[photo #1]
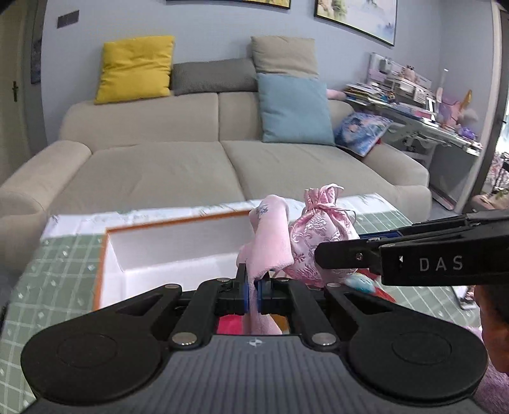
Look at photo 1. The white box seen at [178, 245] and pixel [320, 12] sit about 1.620 metres from each other.
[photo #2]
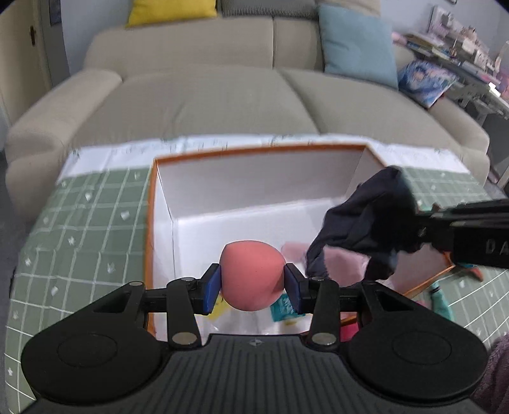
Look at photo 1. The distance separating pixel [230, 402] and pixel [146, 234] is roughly 0.415 metres.
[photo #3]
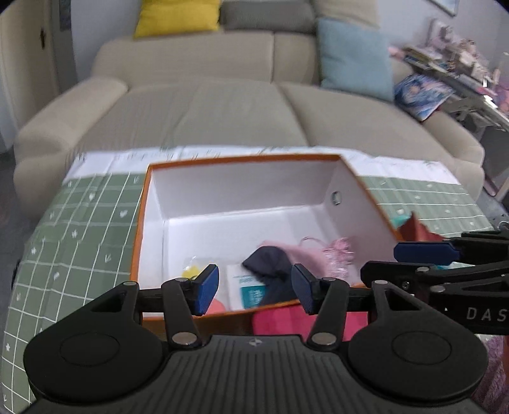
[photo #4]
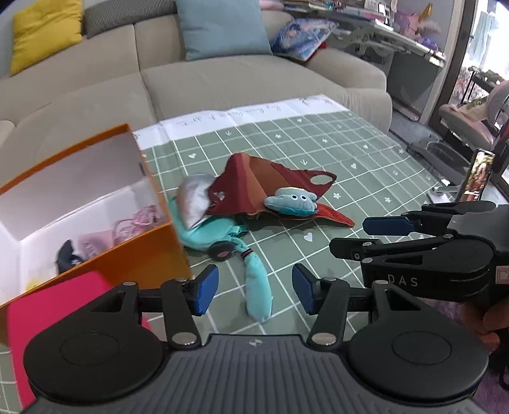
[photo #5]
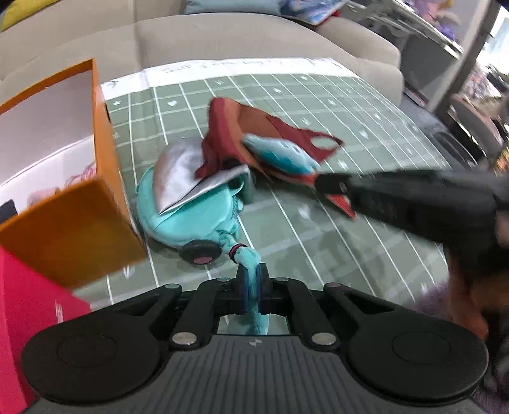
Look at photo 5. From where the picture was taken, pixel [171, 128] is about 0.290 metres away.
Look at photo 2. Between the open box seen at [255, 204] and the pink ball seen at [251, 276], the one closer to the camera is the pink ball.
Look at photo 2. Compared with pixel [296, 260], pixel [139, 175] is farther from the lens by 0.096 metres.
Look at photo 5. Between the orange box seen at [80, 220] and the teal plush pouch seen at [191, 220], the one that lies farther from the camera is the teal plush pouch.
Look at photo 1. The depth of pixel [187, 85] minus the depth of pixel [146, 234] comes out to 0.701 metres.
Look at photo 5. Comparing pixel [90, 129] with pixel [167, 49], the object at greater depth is pixel [167, 49].
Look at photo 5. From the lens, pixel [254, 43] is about 0.522 metres away.
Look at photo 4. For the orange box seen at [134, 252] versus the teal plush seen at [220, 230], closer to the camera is the orange box.
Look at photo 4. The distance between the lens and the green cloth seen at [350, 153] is 0.461 metres.
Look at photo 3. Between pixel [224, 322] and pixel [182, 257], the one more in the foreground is pixel [224, 322].
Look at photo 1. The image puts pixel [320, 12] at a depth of 1.099 metres.
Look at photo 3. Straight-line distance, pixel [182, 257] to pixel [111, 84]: 0.994 metres.
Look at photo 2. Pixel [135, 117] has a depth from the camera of 0.560 metres.
